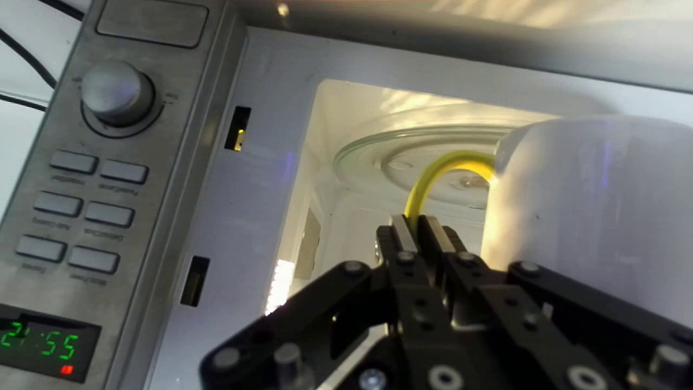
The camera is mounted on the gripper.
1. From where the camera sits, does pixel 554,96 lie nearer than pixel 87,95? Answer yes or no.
no
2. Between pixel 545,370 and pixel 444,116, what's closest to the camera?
pixel 545,370
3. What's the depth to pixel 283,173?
21.1 cm
